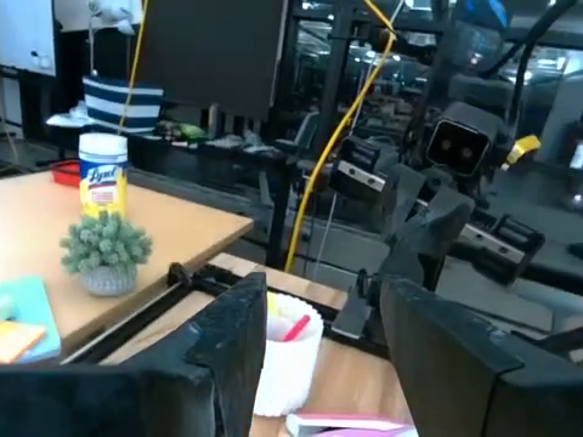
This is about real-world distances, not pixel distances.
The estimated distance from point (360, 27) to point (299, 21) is 8.4 ft.
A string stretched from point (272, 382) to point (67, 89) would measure 14.5 ft.
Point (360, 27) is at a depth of 3.6 ft.
